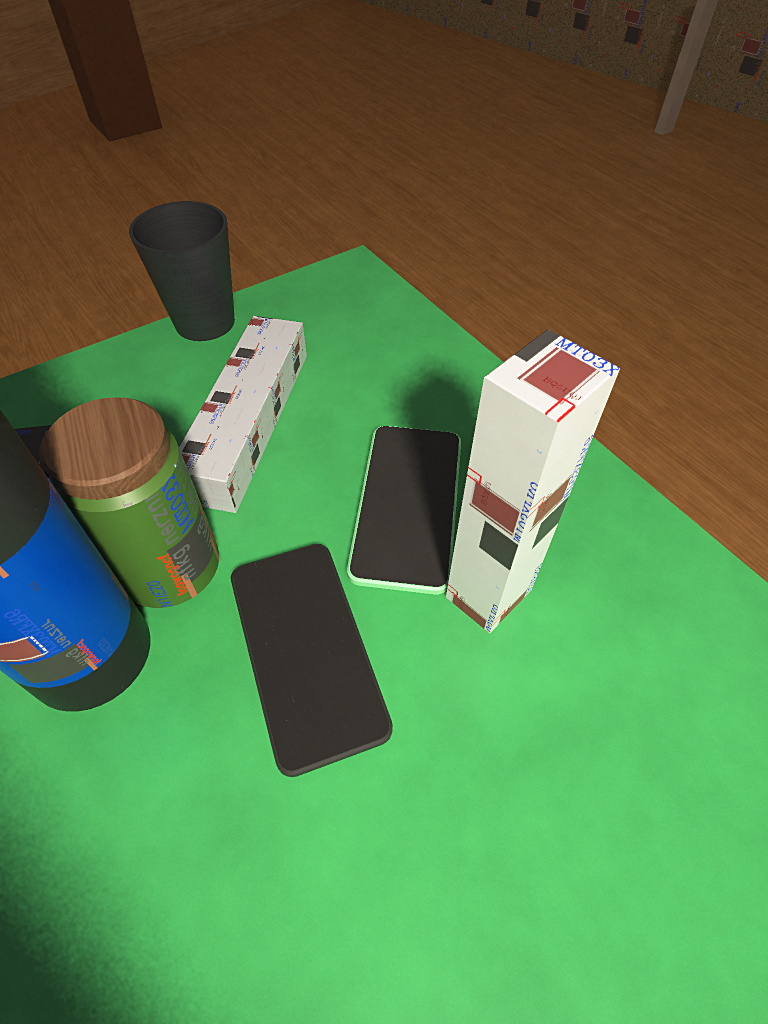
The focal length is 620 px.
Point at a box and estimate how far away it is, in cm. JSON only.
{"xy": [243, 411], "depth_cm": 46.9}
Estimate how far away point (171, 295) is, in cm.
53.2
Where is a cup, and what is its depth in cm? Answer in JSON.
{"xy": [188, 271], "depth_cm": 51.0}
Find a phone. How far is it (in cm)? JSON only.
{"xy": [308, 661], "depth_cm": 38.2}
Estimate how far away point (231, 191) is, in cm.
257.6
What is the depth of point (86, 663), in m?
0.34
